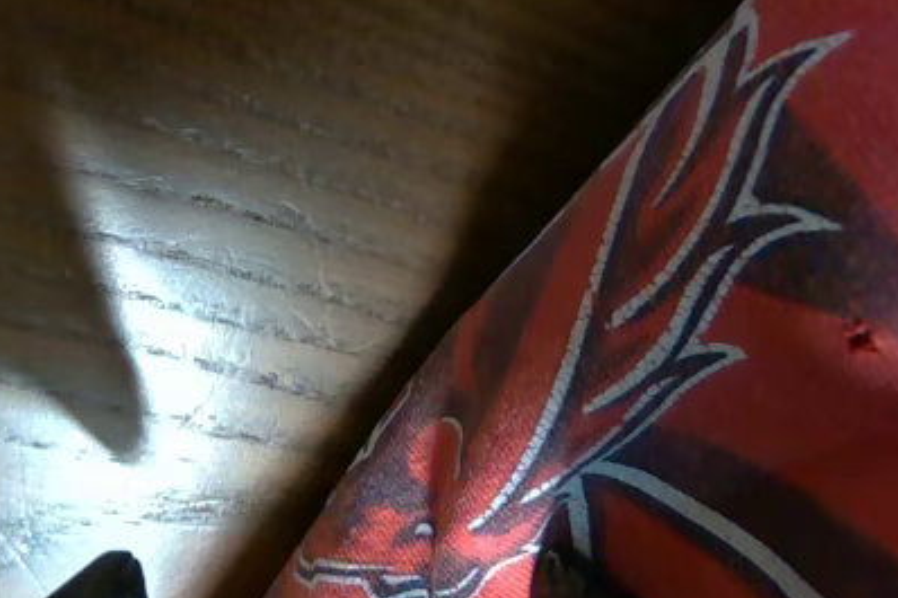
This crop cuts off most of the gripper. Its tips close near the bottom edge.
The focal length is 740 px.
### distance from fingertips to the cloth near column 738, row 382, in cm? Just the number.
5.4

